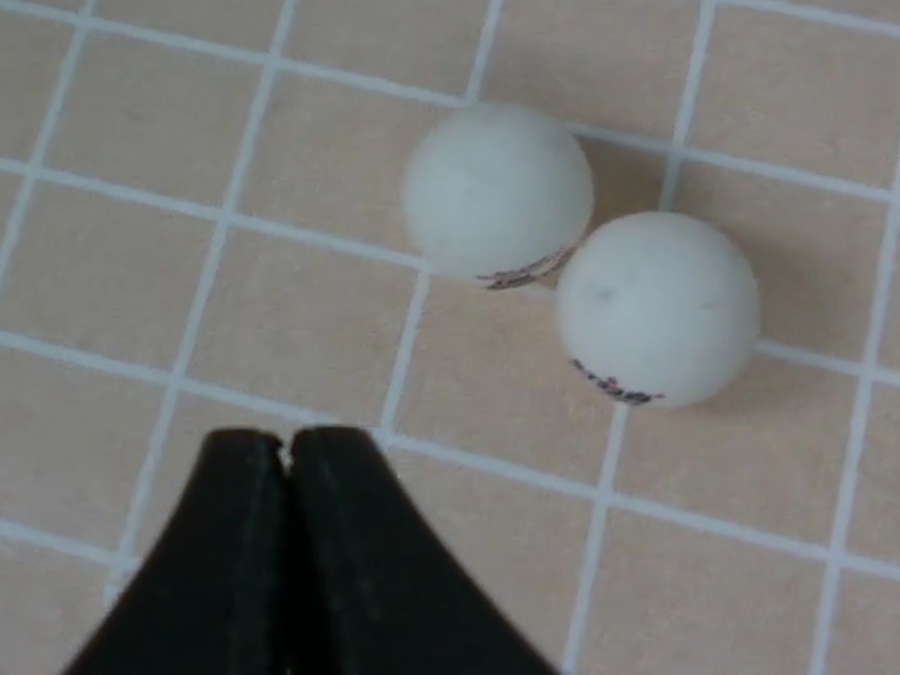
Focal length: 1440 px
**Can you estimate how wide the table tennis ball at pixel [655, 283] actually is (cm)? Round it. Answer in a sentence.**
A grasp on the table tennis ball at pixel [655, 283] requires a jaw opening of about 4cm.

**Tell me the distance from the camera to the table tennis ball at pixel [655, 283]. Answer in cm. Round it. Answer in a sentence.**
Seen from the camera, the table tennis ball at pixel [655, 283] lies at a depth of 28cm.

